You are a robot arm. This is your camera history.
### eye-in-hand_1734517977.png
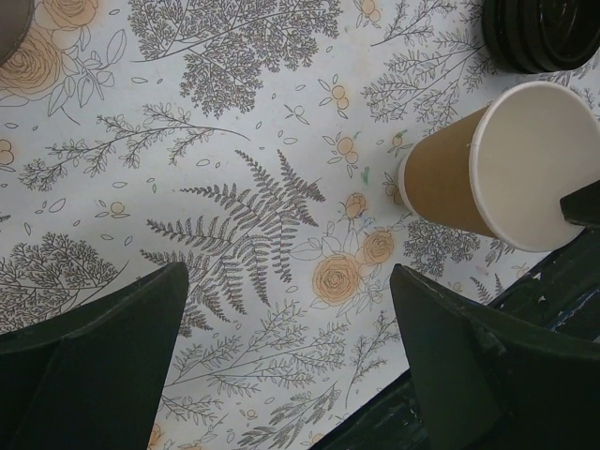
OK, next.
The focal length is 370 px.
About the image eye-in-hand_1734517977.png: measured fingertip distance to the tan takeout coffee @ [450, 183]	4.1 in
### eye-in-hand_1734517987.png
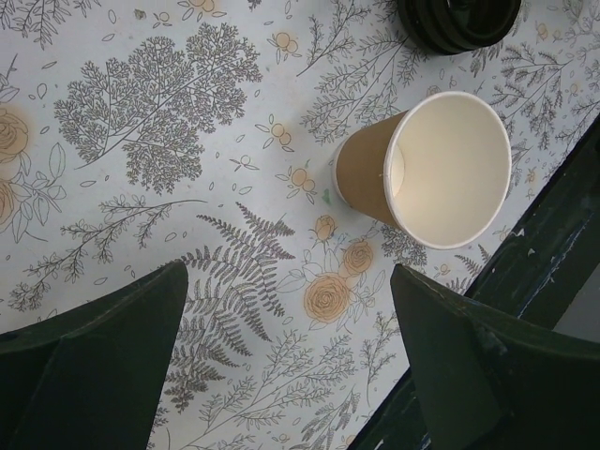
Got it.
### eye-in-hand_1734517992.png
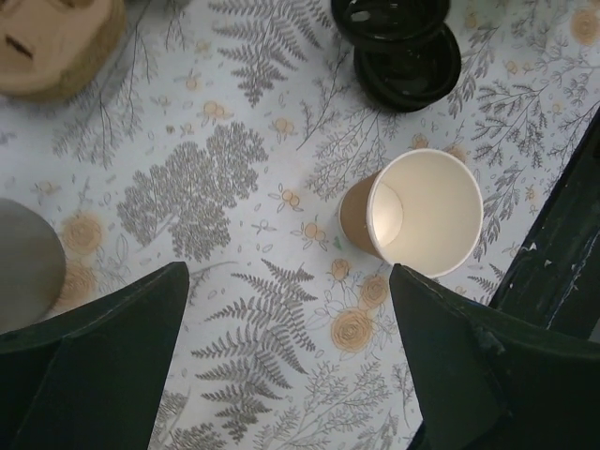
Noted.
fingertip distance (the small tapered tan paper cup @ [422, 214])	8.0 in
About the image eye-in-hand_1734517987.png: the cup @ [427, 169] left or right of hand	Right
